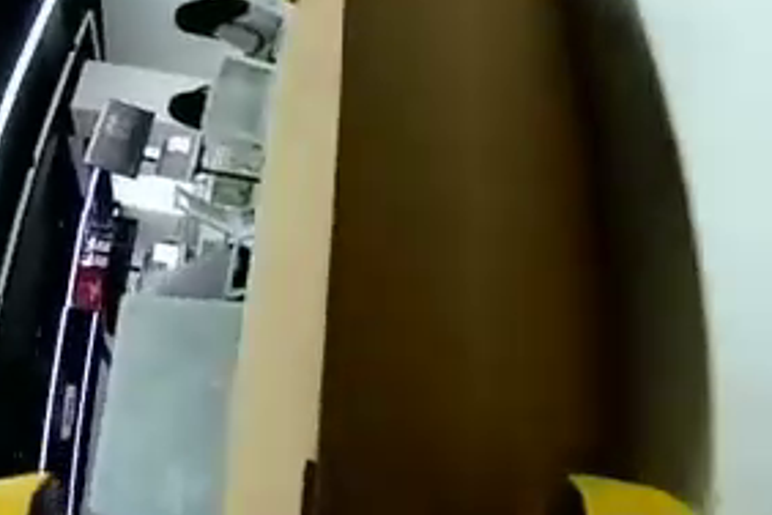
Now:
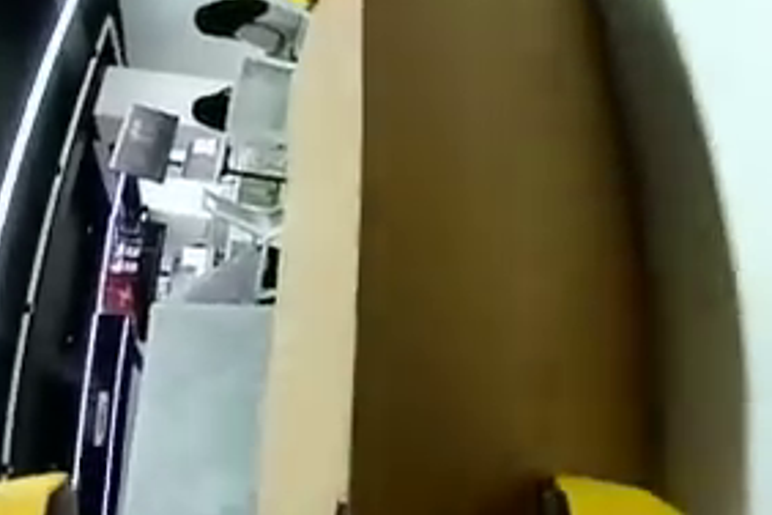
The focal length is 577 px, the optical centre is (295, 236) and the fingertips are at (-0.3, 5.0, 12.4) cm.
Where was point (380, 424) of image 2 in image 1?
[346, 420]
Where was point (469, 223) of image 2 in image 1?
[445, 211]
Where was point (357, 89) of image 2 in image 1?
[336, 73]
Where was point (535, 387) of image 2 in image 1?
[502, 386]
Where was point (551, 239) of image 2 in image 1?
[523, 233]
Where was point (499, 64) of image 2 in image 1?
[477, 60]
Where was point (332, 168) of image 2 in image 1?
[308, 156]
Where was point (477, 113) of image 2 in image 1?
[455, 107]
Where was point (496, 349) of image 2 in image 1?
[465, 347]
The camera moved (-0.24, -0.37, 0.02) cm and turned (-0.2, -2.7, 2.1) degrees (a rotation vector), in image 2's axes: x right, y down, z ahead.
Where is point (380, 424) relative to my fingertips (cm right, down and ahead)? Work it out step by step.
Match in image 1: (346, 420)
Lens distortion: too large to triangulate
Estimated depth ≈ 12.3 cm
Right of the camera ≈ 1.9 cm
Down from the camera ≈ 4.2 cm
Offset = (right, down, depth) - fingertips = (1.9, 4.2, 12.3) - (-0.3, 5.0, 12.4) = (2.2, -0.8, -0.1) cm
Is that point where the fingertips would close? maybe
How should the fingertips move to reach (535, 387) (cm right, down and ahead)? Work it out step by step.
Match in image 1: (502, 386)
Lens distortion: too large to triangulate
Estimated depth ≈ 13.3 cm
Right of the camera ≈ 6.0 cm
Down from the camera ≈ 3.8 cm
Offset = (right, down, depth) - fingertips = (6.0, 3.8, 13.3) - (-0.3, 5.0, 12.4) = (6.3, -1.2, 0.9) cm
Is that point where the fingertips would close? no
